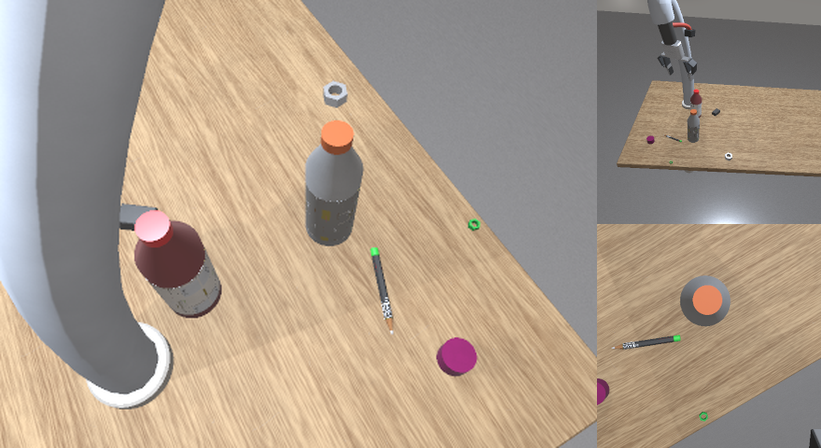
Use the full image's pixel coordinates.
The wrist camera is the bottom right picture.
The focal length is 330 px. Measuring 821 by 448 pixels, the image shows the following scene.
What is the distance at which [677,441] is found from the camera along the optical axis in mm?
542

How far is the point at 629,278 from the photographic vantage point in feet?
1.69

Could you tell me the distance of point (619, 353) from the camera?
525 mm

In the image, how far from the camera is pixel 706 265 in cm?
52.0

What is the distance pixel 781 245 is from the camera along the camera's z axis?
52.4 centimetres

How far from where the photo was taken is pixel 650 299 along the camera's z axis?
0.52m

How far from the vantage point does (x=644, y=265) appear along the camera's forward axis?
1.692 ft

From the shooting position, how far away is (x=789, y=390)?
1237 millimetres

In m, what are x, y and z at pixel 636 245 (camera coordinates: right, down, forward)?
(-0.111, -0.137, 0.513)

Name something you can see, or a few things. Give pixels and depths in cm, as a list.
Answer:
- nut [703,419]: 53.6 cm
- bottle [705,300]: 34.0 cm
- pencil [648,342]: 51.7 cm
